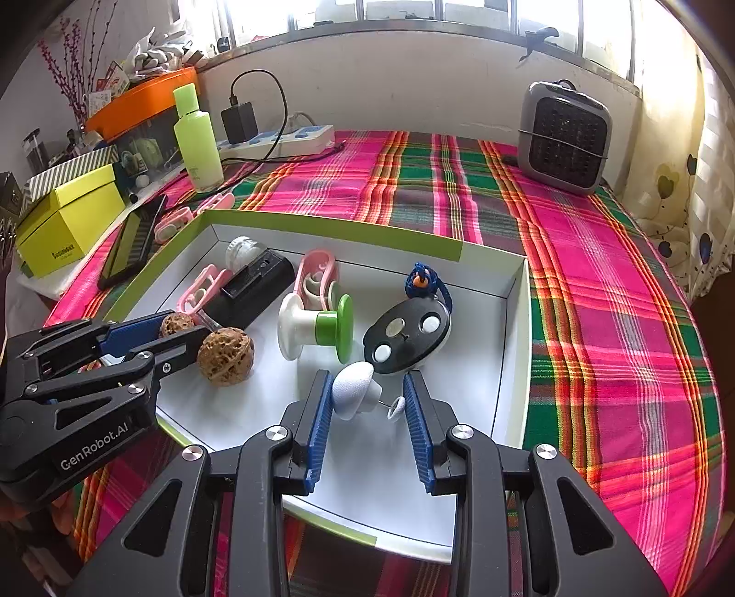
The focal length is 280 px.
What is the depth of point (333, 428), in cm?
12.3
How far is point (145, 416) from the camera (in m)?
0.071
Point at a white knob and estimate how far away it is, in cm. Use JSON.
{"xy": [351, 388], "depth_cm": 10.6}
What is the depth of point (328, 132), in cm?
35.7
